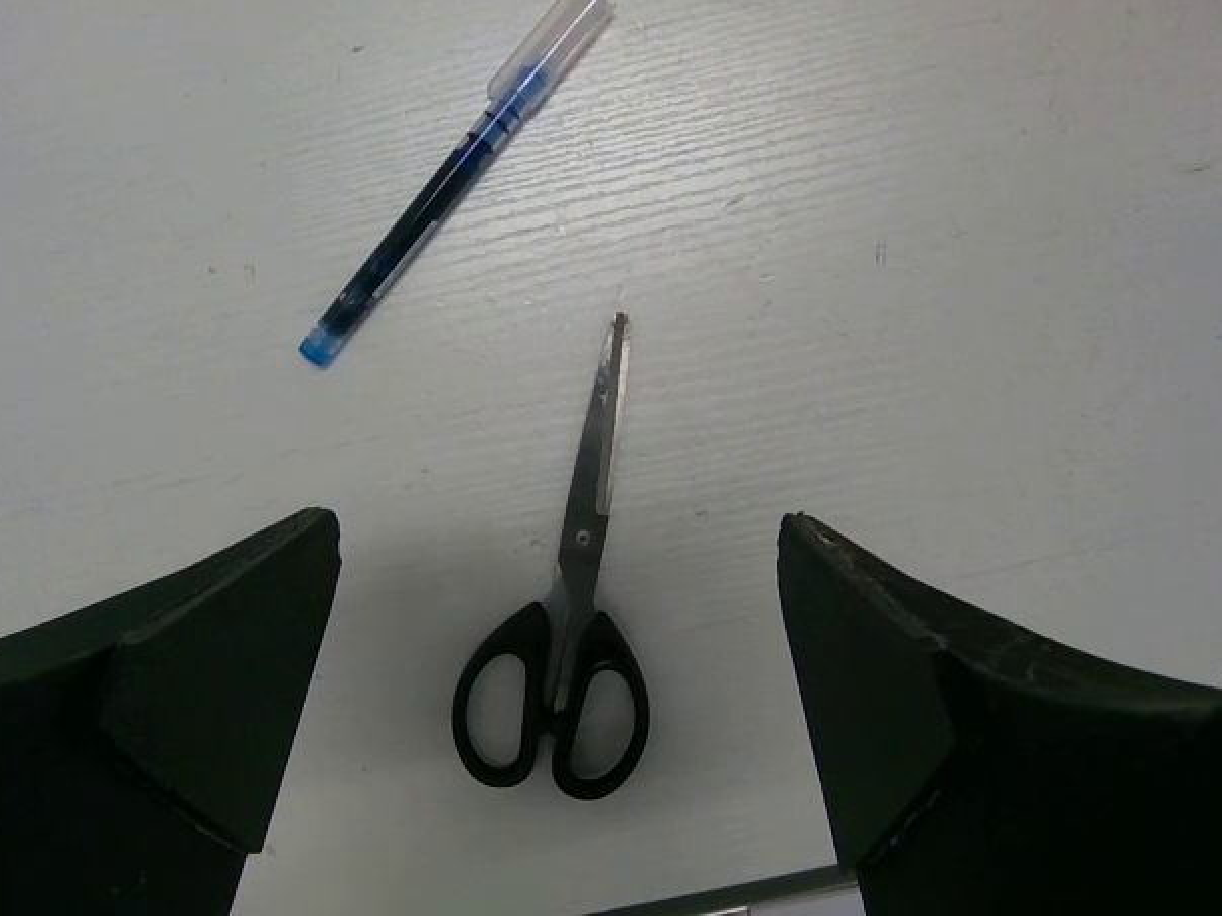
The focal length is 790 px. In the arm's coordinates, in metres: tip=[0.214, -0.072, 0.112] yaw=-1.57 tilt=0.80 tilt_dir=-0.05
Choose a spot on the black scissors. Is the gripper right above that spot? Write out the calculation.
Black scissors: at (568, 643)
Where the gripper would land: (553, 464)
Error right in the image ≈ 0.005 m
Error up in the image ≈ -0.058 m
Image right, in the arm's axes = (cos(yaw), sin(yaw)) = (cos(-1.57), sin(-1.57)) = (0.001, -1.000)
Image up, in the arm's axes = (-sin(yaw), cos(yaw)) = (1.000, 0.001)
Move = error right × image right + error up × image up = 0.005 × (0.001, -1.000) + (-0.058) × (1.000, 0.001) = (-0.058, -0.005) m
New position = tip + move = (0.214, -0.072) + (-0.058, -0.005) = (0.156, -0.077) m
Distance to move = √((-0.058)² + (-0.005)²) = 0.058 m
Lined up (within 0.02 m)? 0.058 ≥ 0.02, so no
